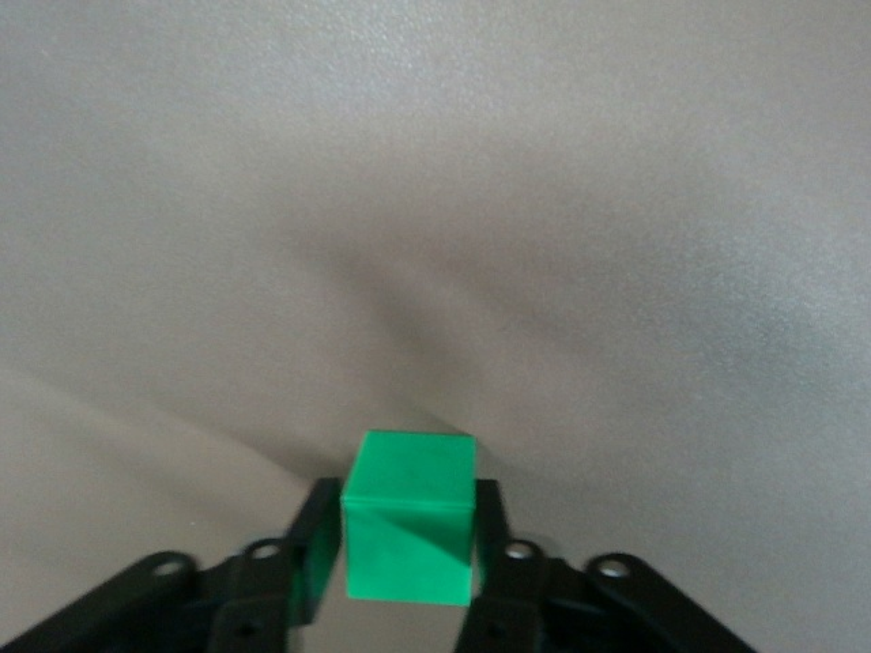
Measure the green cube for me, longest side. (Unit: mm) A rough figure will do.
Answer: It measures roughly 47 millimeters.
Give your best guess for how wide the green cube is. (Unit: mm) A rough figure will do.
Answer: Maybe 33 millimeters.
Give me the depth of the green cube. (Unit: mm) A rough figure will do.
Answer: I'd say 133 millimeters.
